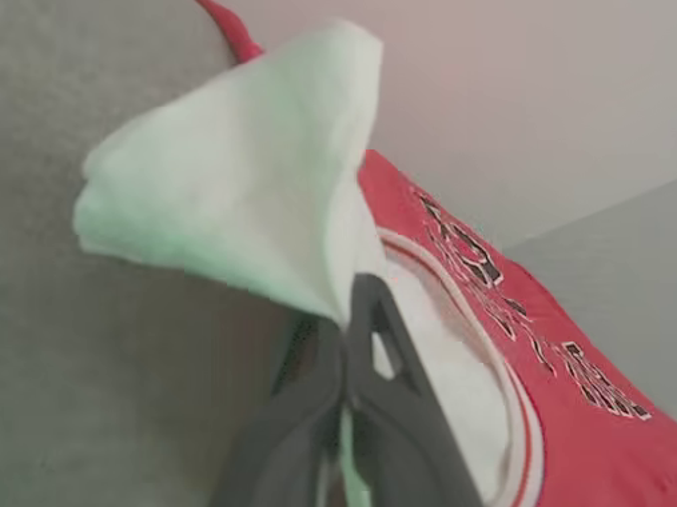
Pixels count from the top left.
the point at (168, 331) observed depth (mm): 186
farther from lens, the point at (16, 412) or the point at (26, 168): point at (26, 168)
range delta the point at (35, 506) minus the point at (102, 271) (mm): -33
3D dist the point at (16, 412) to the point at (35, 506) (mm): 20
